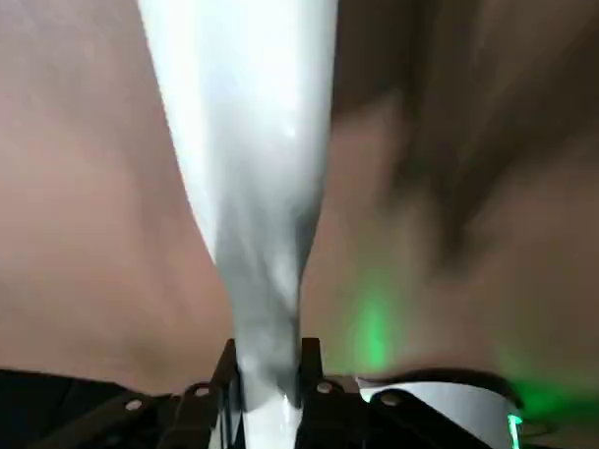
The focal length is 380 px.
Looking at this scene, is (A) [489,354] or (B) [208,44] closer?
(B) [208,44]

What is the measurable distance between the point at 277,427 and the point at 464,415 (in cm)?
30.0

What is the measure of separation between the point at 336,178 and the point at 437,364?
266 millimetres

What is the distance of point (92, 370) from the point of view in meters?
0.508

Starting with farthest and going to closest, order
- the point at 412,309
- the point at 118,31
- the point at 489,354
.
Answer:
the point at 489,354, the point at 412,309, the point at 118,31

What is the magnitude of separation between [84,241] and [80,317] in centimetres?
14.8

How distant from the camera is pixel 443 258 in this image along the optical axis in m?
0.241

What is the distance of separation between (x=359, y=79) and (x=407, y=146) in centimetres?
4.2

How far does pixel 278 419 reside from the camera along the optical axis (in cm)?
13.4

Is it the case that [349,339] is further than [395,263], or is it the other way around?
[349,339]

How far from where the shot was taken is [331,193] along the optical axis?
0.205 meters

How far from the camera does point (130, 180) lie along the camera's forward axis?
0.212 m

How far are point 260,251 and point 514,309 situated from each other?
25.5 cm

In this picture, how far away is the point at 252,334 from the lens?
0.384 ft

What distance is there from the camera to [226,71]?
7.2 cm

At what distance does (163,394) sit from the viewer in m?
0.560

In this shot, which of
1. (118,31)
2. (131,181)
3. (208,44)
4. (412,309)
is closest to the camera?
(208,44)

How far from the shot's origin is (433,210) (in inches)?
8.22

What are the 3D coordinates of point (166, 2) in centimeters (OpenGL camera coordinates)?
(-2.3, 3.9, -6.6)

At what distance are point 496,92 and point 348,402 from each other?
131mm

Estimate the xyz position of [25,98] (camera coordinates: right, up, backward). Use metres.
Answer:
(-0.129, 0.059, -0.176)

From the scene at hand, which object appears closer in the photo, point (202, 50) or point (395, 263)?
point (202, 50)

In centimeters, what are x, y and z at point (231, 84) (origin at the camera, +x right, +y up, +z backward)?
(-1.3, 2.7, -7.4)
